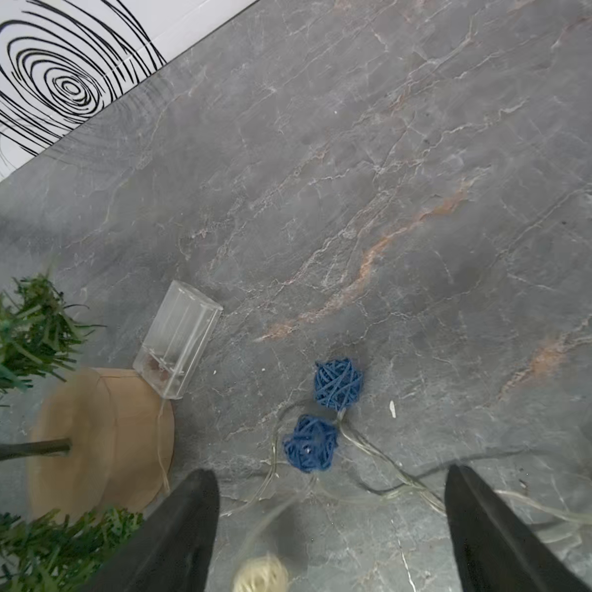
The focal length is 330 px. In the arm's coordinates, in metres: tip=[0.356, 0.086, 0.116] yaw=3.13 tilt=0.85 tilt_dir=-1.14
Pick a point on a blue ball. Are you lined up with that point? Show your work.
Blue ball: pixel (336, 377)
Where the gripper would land if lowered vertically: (414, 443)
Offset right in the picture ≈ -0.038 m
Offset up in the picture ≈ 0.033 m
Picture right, in the arm's axes = (cos(yaw), sin(yaw)) = (cos(3.13), sin(3.13)) = (-1.000, 0.012)
Picture up, in the arm's axes = (-sin(yaw), cos(yaw)) = (-0.012, -1.000)
Move = offset right · picture right + offset up · picture up = -0.038 · (-1.000, 0.012) + 0.033 · (-0.012, -1.000) = (0.038, -0.033) m
New position = tip + move = (0.356, 0.086) + (0.038, -0.033) = (0.394, 0.053) m
Distance to move = √(0.038² + (-0.033)²) = 0.050 m
Lined up (within 0.02 m)? 0.050 ≥ 0.02, so no
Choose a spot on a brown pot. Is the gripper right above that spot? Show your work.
Brown pot: pixel (102, 410)
Where the gripper would land if lowered vertically: (414, 443)
Offset right in the picture ≈ -0.210 m
Offset up in the picture ≈ 0.013 m
Picture right, in the arm's axes = (cos(yaw), sin(yaw)) = (cos(3.13), sin(3.13)) = (-1.000, 0.012)
Picture up, in the arm's axes = (-sin(yaw), cos(yaw)) = (-0.012, -1.000)
Move = offset right · picture right + offset up · picture up = -0.210 · (-1.000, 0.012) + 0.013 · (-0.012, -1.000) = (0.210, -0.016) m
New position = tip + move = (0.356, 0.086) + (0.210, -0.016) = (0.566, 0.070) m
Distance to move = √(0.210² + (-0.016)²) = 0.211 m
Lined up (within 0.02 m)? 0.211 ≥ 0.02, so no
